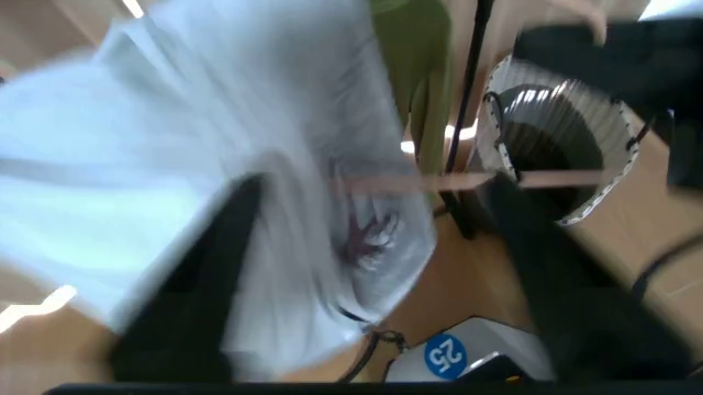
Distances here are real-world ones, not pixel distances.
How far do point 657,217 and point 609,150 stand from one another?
461mm

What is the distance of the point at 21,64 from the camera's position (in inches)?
23.46

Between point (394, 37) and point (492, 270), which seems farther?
point (492, 270)

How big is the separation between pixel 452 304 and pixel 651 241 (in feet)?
2.181

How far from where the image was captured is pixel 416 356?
965mm

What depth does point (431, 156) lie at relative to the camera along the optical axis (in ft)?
2.116

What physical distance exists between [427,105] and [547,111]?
79.5 cm

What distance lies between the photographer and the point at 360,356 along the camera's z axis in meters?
1.110

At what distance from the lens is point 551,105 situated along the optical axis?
1.105 metres

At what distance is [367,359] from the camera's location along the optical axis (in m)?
1.105

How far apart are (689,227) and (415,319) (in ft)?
2.997

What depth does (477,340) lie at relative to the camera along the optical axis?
87.2cm

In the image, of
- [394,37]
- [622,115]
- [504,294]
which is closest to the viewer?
[394,37]

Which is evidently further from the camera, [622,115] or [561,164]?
[561,164]

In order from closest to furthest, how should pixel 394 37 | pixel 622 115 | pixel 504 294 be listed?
1. pixel 394 37
2. pixel 622 115
3. pixel 504 294

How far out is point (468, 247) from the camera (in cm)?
120.4

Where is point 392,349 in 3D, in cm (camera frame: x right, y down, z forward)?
(14.5, 47.6, 110.3)

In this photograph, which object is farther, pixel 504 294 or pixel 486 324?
pixel 504 294

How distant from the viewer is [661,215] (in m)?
1.155

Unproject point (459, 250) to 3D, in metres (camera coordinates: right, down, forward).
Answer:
(0.383, 0.186, 1.205)

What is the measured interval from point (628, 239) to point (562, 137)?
1.306 feet

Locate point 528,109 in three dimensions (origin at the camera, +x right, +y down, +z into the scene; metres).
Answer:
(0.586, -0.277, 1.142)

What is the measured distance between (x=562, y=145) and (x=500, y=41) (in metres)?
0.389
